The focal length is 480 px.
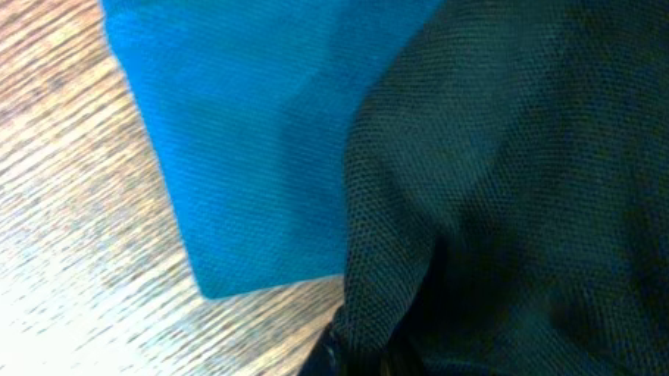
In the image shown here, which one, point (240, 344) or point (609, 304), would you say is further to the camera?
point (240, 344)

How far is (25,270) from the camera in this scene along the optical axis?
0.107 metres

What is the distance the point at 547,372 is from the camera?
8.5cm

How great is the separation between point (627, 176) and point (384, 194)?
0.044 m

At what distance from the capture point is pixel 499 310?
0.288 ft

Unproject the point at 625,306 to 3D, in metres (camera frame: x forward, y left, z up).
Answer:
(0.080, -0.051, -0.021)

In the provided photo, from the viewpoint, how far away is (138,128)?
109mm

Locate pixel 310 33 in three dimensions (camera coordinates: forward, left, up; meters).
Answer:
(0.097, 0.005, 0.032)

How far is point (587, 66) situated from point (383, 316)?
0.184 ft

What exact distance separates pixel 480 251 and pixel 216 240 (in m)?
0.052

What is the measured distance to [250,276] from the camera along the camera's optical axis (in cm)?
9.9

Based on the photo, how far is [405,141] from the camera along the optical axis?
0.082 m

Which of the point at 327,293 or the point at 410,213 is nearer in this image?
the point at 410,213

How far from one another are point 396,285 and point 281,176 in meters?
0.033

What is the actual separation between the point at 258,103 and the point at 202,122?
0.012 meters

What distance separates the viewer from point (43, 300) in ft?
0.351

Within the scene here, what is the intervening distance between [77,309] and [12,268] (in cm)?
1.7

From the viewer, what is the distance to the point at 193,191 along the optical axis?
0.099m

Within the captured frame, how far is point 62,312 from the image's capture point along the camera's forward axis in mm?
107

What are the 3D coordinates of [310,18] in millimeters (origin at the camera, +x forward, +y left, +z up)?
(97, 5, 35)

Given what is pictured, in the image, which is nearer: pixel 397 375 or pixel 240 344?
pixel 397 375
